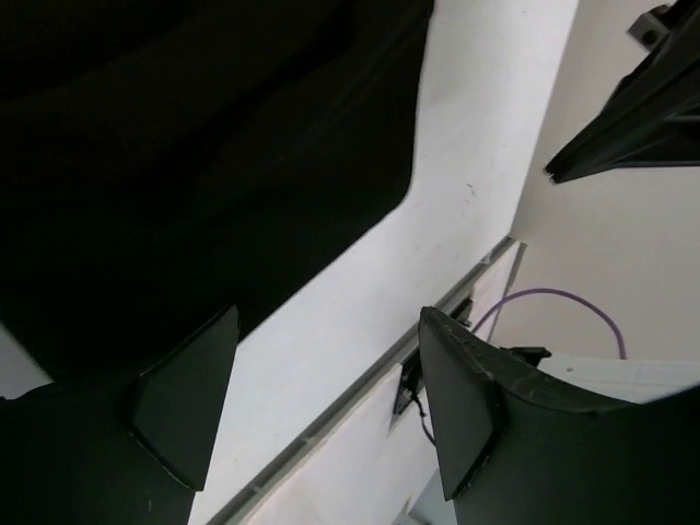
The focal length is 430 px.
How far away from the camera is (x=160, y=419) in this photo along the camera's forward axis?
8.7cm

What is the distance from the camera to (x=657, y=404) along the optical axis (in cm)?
4.1

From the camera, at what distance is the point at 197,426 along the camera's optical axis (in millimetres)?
109

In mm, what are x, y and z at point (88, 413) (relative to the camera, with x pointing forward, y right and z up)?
(63, -38, -22)

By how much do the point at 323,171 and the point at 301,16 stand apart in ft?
0.219

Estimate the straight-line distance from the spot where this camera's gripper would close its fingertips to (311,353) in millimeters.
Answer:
166

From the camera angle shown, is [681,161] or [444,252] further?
[444,252]

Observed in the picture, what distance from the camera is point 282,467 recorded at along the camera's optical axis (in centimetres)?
34.6

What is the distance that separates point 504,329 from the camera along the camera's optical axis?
83.9cm

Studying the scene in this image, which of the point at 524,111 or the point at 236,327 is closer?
the point at 236,327

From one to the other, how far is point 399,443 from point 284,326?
43.2 centimetres

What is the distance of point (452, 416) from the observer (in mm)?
103

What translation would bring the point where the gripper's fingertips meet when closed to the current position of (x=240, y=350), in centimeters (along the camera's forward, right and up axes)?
(8.9, -5.1, -3.0)

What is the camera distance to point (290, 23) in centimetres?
16.0

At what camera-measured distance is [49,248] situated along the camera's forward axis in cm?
12.2

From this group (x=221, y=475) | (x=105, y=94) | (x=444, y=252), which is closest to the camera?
(x=105, y=94)

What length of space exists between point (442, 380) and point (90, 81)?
0.122 m

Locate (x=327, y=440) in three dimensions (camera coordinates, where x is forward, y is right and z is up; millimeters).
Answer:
(383, -13, -155)

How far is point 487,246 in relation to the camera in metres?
0.596

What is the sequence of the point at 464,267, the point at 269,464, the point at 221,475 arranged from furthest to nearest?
the point at 464,267 > the point at 269,464 > the point at 221,475

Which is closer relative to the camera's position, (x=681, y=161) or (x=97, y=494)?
(x=97, y=494)

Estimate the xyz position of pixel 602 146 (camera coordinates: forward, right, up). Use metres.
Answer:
(0.145, 0.089, 0.041)

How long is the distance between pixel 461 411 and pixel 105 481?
70mm

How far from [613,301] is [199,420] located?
0.755m

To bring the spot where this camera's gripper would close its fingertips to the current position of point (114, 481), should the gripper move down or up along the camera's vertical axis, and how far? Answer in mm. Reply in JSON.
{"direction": "down", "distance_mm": 19}

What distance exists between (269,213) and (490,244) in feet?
1.589

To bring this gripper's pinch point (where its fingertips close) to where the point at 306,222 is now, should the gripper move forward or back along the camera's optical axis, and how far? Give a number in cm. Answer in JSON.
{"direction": "forward", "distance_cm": 6.2}
